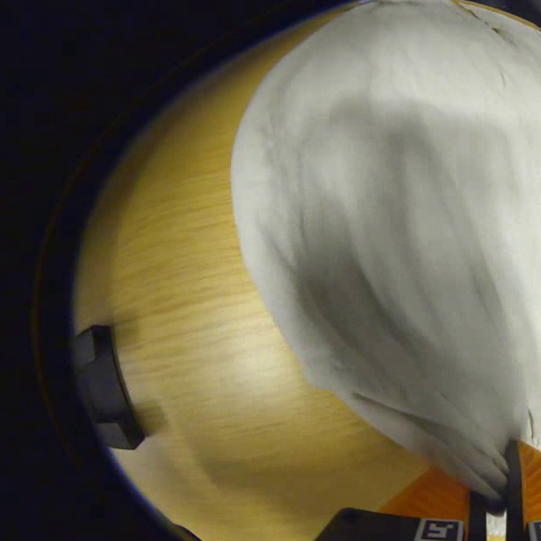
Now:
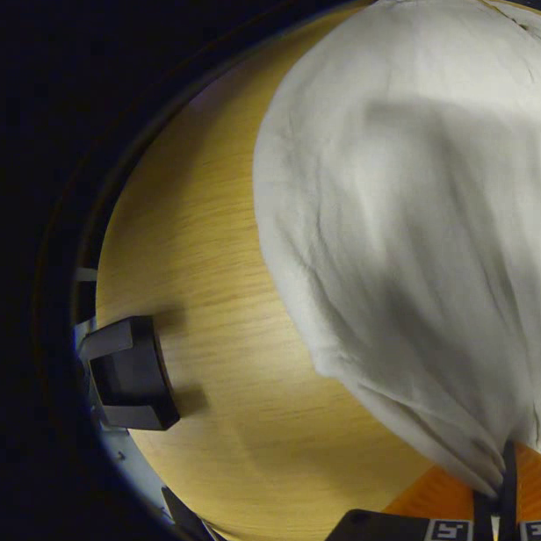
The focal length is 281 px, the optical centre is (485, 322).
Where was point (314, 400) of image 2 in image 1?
[276, 414]
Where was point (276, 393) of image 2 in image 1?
[234, 407]
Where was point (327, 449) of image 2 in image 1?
[295, 468]
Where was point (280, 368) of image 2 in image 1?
[237, 379]
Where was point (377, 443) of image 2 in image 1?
[348, 459]
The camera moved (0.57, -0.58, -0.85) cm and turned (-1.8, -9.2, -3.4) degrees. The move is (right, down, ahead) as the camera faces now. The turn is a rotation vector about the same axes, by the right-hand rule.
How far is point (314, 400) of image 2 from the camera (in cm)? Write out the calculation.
In image 1: (276, 414)
Lens distortion: too large to triangulate
Depth by eye ≈ 10.9 cm
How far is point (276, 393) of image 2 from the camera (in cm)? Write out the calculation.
In image 1: (234, 407)
Lens distortion: too large to triangulate
Depth by eye ≈ 10.1 cm
